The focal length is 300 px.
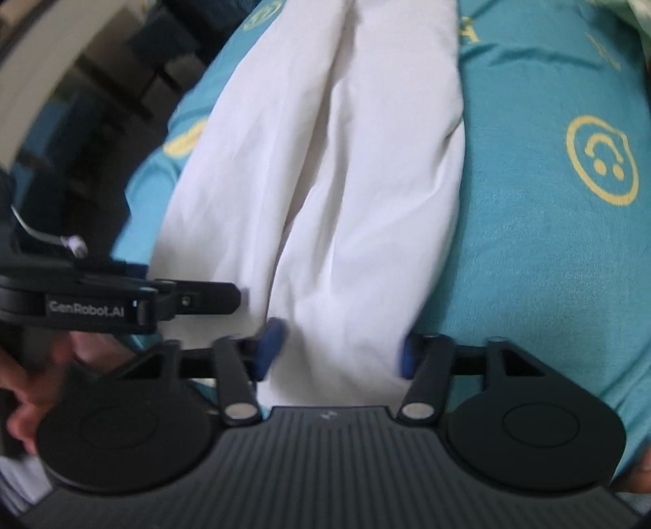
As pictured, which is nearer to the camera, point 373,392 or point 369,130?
point 373,392

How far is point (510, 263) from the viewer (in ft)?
0.483

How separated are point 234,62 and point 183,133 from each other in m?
0.127

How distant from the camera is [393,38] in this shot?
0.206 metres

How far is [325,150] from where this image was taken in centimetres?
19.1

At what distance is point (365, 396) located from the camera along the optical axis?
131 mm

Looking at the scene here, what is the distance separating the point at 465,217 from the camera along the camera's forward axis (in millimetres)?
164

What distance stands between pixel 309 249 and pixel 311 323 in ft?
0.144

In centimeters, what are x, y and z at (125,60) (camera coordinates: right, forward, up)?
(-117.8, 116.6, 110.3)

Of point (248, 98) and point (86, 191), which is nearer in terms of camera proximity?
point (248, 98)

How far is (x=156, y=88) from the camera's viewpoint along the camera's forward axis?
1.381 m

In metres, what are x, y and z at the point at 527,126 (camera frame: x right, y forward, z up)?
(0.137, 0.166, 0.088)

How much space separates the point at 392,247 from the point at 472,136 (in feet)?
0.345

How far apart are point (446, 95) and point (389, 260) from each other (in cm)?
11.6

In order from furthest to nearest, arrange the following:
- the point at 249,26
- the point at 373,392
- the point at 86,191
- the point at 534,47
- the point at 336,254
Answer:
the point at 86,191 → the point at 249,26 → the point at 534,47 → the point at 336,254 → the point at 373,392

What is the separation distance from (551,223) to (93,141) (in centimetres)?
210.5

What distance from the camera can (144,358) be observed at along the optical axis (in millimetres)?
74

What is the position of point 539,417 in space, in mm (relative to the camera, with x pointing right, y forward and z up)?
(44, 46, -35)

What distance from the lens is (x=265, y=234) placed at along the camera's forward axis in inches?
7.21

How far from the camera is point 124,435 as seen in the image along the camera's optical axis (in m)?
0.041

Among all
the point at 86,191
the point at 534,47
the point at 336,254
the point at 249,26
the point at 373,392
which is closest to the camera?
the point at 373,392

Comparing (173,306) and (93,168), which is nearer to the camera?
(173,306)

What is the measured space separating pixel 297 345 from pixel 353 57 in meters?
0.220
